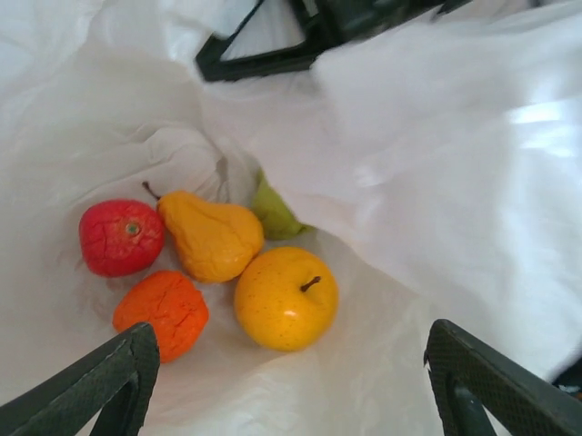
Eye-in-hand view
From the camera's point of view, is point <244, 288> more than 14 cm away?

Yes.

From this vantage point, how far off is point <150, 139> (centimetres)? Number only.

35.0

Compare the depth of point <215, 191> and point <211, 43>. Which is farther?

point <215, 191>

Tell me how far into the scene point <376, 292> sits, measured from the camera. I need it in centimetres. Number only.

36.1

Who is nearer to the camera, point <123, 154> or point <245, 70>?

point <245, 70>

